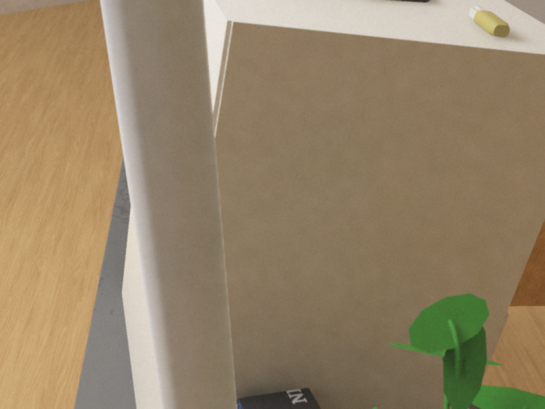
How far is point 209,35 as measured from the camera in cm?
56.7

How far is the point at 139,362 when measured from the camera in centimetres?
87.2

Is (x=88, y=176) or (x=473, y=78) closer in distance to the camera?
(x=473, y=78)

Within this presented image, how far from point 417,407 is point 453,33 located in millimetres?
372

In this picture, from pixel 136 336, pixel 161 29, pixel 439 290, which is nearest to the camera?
pixel 161 29

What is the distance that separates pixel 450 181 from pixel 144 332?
0.388 m

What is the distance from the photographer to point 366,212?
2.039ft

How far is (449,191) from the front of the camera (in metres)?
0.631

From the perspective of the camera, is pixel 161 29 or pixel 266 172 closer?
pixel 161 29

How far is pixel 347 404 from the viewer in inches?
28.85

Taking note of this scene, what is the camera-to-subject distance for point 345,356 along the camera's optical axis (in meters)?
0.700

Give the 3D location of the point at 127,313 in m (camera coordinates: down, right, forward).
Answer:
(0.141, -0.189, 0.998)

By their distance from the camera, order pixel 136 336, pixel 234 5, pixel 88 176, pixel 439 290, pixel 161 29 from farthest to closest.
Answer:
pixel 88 176 > pixel 136 336 > pixel 439 290 > pixel 234 5 > pixel 161 29

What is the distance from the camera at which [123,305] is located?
1.037m

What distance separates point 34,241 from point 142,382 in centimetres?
158.4

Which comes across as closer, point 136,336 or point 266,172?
point 266,172

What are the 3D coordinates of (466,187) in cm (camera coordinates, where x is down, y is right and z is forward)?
(-1.4, 15.9, 63.3)

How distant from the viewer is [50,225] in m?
2.403

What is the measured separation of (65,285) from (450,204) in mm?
1700

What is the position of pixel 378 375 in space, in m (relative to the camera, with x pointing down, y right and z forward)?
(0.160, 0.099, 0.722)

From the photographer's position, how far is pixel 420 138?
0.598 meters

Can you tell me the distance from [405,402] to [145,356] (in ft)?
0.914

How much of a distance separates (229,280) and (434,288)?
0.189 metres
